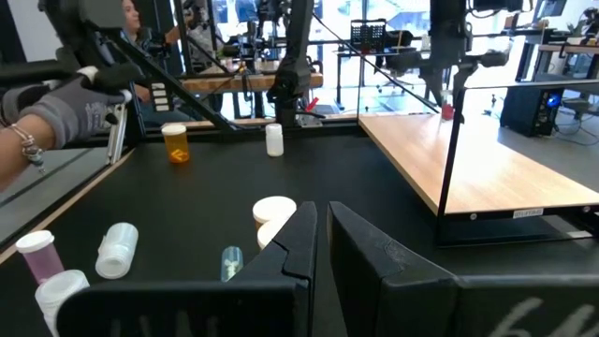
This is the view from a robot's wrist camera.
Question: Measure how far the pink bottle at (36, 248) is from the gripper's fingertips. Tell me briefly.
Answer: 0.275 m, roughly.

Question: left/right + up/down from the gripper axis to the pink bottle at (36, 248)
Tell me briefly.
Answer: The gripper should go 0.231 m left and 0.095 m down.

